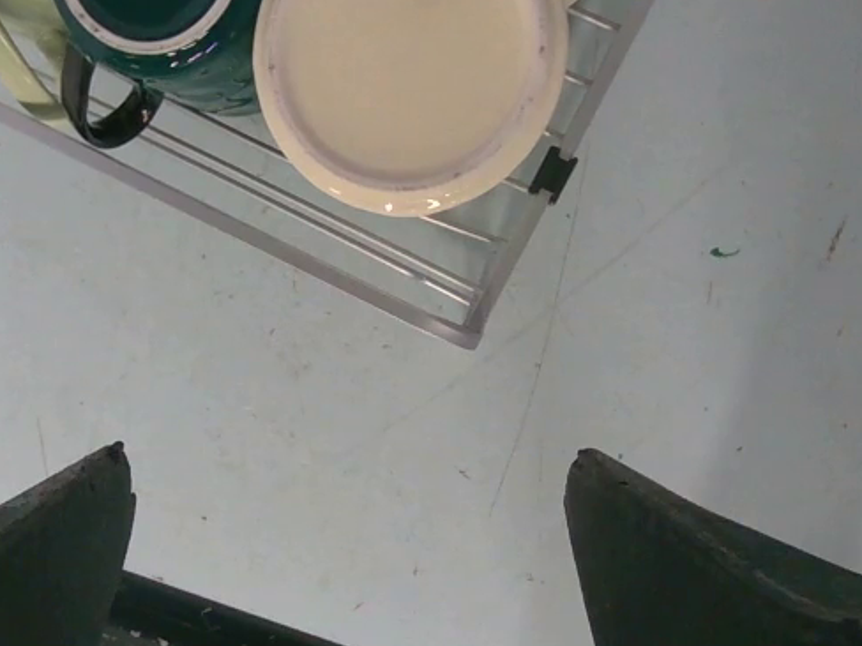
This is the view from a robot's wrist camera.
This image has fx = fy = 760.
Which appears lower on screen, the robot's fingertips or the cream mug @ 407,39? the robot's fingertips
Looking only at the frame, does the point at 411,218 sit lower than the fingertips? no
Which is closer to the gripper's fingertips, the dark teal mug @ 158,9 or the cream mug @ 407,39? cream mug
